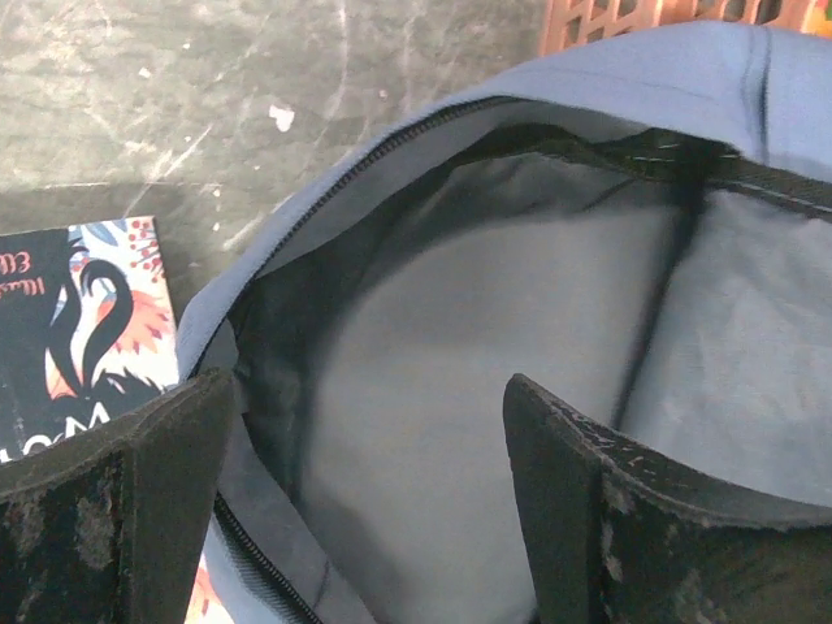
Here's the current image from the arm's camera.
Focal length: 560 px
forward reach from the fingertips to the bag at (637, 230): 9.3 cm
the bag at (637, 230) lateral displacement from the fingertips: right: 10.7 cm
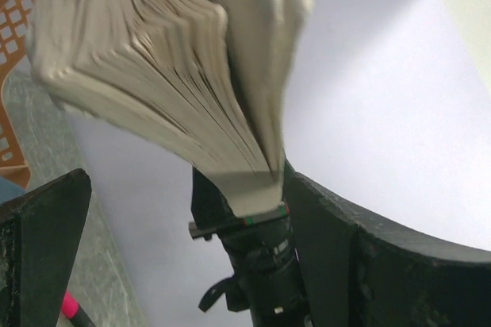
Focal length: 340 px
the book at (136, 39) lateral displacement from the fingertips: left: 1.0 cm
